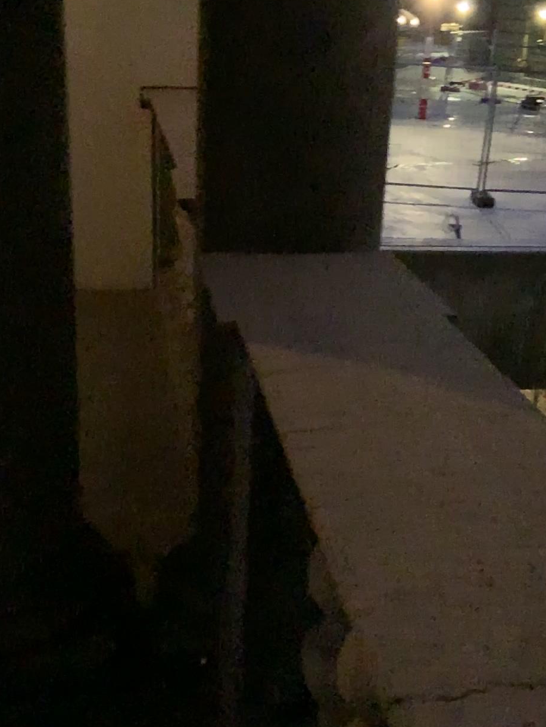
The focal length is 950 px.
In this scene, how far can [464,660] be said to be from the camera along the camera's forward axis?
0.74 m

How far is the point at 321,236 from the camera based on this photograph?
1.92m

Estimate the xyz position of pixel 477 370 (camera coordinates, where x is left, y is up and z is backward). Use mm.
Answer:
(-286, -10, -1313)

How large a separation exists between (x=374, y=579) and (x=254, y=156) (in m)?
1.20

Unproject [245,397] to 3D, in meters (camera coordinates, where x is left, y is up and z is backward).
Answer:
(0.06, -0.07, -1.92)

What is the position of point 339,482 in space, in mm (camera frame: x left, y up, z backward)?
(-69, -124, -997)

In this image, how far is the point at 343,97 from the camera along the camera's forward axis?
6.03 feet

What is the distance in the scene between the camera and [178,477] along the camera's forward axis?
9.92ft

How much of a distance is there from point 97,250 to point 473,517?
12.9 feet

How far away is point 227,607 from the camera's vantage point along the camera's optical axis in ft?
6.91

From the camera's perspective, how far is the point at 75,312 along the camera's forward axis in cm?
438

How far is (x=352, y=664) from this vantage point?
1.22 meters

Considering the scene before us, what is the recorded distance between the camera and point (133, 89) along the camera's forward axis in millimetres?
4415

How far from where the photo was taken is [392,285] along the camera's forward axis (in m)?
1.68
